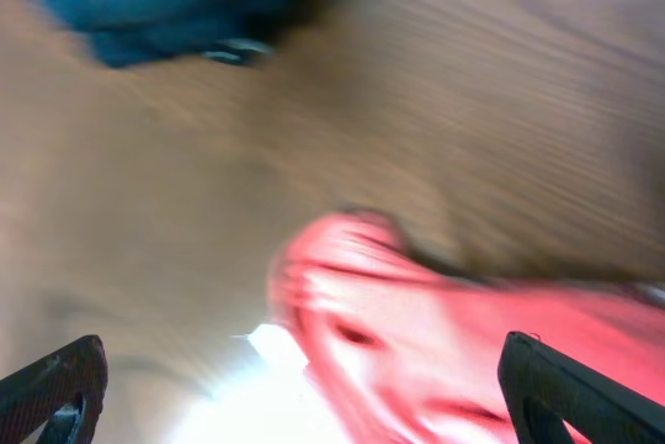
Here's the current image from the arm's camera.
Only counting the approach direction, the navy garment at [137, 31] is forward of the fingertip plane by 33.5 cm.
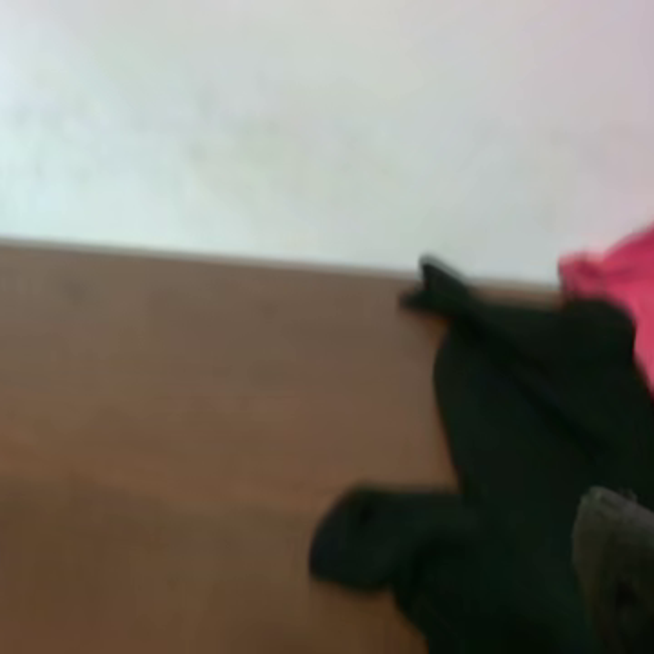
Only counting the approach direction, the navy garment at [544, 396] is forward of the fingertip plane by 27.7 cm.
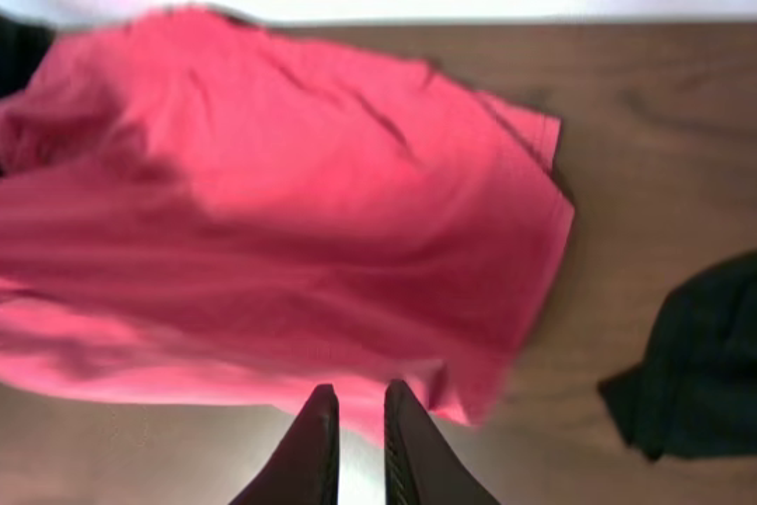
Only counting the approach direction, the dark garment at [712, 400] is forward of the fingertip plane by 16.8 cm.
